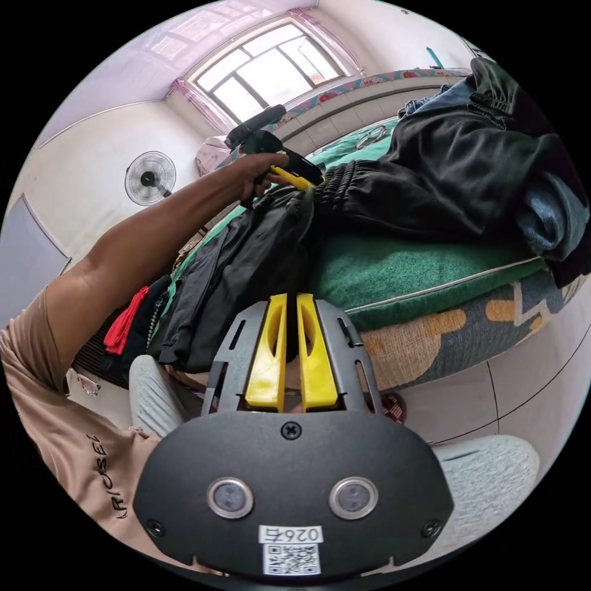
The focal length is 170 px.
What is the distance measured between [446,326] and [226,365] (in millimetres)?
174

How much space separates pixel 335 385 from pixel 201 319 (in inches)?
14.66

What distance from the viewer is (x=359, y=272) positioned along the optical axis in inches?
7.07

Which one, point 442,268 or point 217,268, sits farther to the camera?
point 217,268

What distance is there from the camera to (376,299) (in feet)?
0.50

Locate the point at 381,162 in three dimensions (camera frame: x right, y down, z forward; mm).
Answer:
(151, -242, 228)

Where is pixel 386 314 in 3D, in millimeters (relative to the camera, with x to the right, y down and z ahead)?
(83, 15, 145)

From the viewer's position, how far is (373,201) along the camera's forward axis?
18.1 cm

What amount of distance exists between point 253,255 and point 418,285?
0.30m

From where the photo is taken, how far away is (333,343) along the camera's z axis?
3.17 inches

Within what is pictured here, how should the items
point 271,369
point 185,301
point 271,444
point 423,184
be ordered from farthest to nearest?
1. point 185,301
2. point 423,184
3. point 271,369
4. point 271,444

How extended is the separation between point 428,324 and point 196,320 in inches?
16.85

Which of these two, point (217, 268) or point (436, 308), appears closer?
point (436, 308)

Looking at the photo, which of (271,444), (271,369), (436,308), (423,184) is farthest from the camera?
(423,184)

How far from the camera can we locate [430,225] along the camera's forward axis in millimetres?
142

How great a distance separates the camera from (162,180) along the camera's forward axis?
0.99 metres

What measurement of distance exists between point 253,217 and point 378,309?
457 mm

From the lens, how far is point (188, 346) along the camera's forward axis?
317 mm

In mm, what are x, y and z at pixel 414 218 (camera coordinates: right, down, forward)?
(130, -89, 153)

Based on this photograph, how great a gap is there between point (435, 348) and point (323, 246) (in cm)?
18.6

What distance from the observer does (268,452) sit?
0.04 m

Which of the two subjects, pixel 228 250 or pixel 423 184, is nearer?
pixel 423 184

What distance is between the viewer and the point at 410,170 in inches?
7.57
